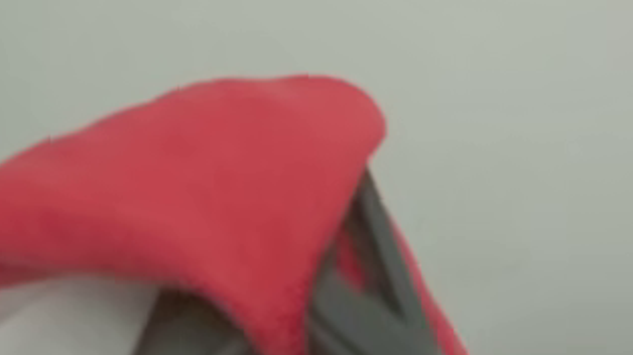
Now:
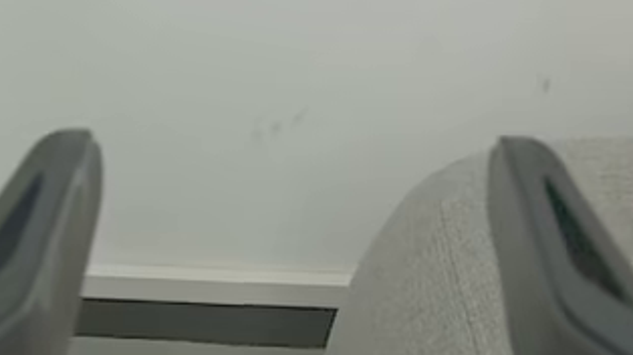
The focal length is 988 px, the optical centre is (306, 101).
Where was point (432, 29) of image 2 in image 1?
out of view
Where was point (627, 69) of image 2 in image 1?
out of view
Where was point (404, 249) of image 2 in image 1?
out of view
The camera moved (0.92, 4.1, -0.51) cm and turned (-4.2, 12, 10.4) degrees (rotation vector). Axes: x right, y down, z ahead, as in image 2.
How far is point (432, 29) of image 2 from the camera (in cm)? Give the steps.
In image 1: out of view, so can't triangulate
Depth ≈ 69.6 cm
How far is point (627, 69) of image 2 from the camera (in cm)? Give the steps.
In image 1: out of view, so can't triangulate
Depth ≈ 71.4 cm
